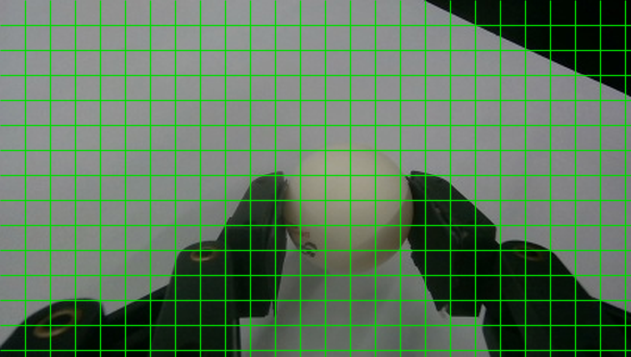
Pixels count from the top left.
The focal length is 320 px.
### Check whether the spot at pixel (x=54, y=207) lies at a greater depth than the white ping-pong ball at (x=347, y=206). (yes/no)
Yes

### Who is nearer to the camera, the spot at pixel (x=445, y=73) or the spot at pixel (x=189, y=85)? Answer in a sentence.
Comparing the spot at pixel (x=445, y=73) and the spot at pixel (x=189, y=85), the smaller distance from the camera belongs to the spot at pixel (x=189, y=85).

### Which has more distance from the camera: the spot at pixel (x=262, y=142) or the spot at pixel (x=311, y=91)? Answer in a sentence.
Checking the spot at pixel (x=311, y=91) against the spot at pixel (x=262, y=142), the farther from the camera turns out to be the spot at pixel (x=311, y=91).

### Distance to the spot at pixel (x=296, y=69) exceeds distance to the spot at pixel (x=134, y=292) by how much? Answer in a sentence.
The front-to-back separation from the spot at pixel (x=134, y=292) back to the spot at pixel (x=296, y=69) is 8.8 centimetres.

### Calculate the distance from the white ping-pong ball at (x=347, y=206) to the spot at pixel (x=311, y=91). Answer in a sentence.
A string stretched from the white ping-pong ball at (x=347, y=206) to the spot at pixel (x=311, y=91) would measure 13.4 centimetres.

